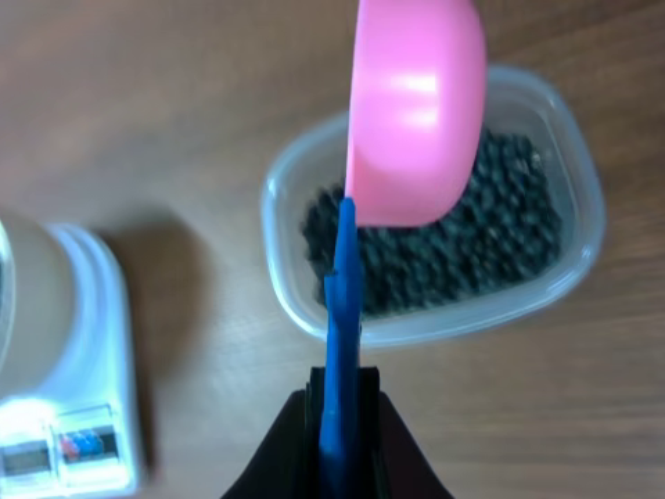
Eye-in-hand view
Question: the move, not forward, that aims the claw at the pink scoop? Reply in plain English.
Answer: Approximately 20 millimeters right and 67 millimeters up.

Question: Where does the scale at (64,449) sit, left or right, with respect to the gripper? Reply in plain English.
Answer: Left for the scale.

Question: The pink scoop: how far in front of the fingers, along the direction the hand points? Reply in plain English.
Answer: Estimated 57 millimeters.

